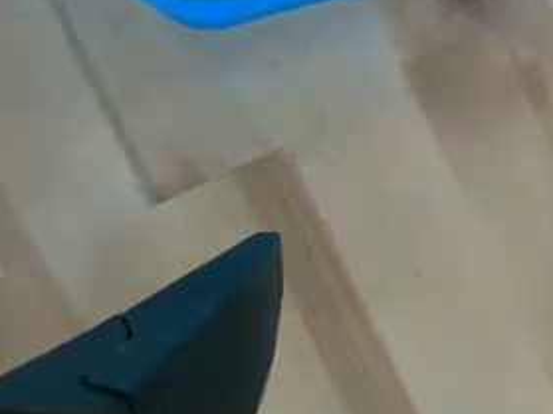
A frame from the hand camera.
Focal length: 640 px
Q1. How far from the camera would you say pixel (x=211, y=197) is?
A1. 20.0 cm

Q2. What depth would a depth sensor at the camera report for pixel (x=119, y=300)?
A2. 20.0 cm

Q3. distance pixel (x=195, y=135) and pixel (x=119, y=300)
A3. 5.2 cm

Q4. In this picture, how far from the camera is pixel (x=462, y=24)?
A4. 20.2 cm

